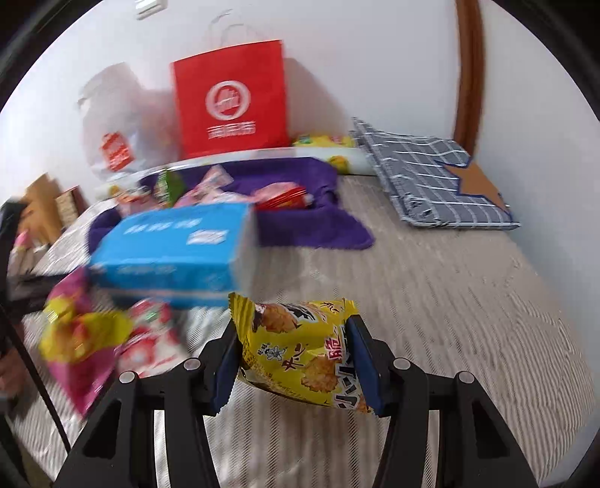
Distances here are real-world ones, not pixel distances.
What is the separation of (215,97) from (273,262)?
36.5 centimetres

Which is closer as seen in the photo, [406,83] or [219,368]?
[219,368]

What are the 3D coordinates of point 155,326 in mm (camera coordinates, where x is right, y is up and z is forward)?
(-106, -50, 146)

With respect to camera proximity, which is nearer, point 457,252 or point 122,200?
point 457,252

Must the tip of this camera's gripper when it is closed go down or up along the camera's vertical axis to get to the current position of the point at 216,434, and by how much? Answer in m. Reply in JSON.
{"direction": "down", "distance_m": 0.071}

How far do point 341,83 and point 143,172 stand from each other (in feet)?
1.59

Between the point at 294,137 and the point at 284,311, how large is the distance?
0.48 meters

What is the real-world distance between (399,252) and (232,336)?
202 millimetres

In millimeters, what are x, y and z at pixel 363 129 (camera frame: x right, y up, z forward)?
(124, 242, 364)

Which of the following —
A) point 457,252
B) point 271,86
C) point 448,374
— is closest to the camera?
point 448,374

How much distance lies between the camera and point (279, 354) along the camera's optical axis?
9.2cm

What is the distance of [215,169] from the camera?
32.8cm

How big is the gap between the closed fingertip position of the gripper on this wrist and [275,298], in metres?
0.07

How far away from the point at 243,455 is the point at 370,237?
23.1 cm

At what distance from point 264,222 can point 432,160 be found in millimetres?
372

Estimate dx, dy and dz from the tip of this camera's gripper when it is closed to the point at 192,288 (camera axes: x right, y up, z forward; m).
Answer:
(-0.080, 0.015, 0.033)

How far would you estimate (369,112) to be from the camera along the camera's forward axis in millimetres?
454

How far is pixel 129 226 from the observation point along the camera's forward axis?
0.587 feet

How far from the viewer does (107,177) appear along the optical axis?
1.294ft

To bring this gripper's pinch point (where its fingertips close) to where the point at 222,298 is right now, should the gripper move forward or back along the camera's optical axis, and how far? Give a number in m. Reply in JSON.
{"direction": "forward", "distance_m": 0.042}

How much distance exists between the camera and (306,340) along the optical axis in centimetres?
9.5

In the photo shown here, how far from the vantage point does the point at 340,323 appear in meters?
0.11

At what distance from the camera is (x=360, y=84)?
407 mm

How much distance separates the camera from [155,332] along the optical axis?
0.14 m

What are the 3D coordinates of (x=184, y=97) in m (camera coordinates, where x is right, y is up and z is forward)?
(-0.224, 0.328, 0.338)

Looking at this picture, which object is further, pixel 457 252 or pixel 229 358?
pixel 457 252

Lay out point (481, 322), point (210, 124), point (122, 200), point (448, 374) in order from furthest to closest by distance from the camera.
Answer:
point (210, 124) > point (122, 200) > point (481, 322) > point (448, 374)
